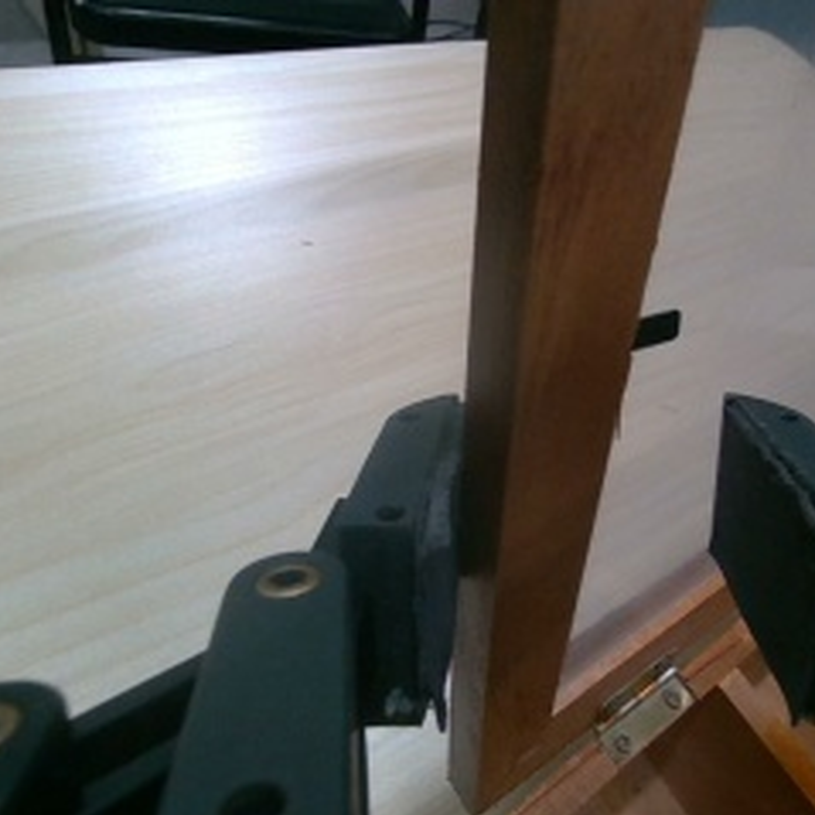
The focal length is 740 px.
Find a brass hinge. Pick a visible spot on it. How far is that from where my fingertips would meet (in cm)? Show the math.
Where the fingertips would meet: at (581, 458), depth ≈ 11.4 cm
Brass hinge: at (653, 704), depth ≈ 16.5 cm
Forward = object depth − fingertip depth = 16.5 − 11.4 = 5.1 cm
Right of the fingertips ≈ 2.0 cm
Down from the fingertips ≈ 5.8 cm
Straight-line distance = √(forward² + right² + down²) = √(5.1² + 2.0² + 5.8²) = 8.0 cm
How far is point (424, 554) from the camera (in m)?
0.074
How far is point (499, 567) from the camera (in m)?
0.084
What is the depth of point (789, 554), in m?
0.076
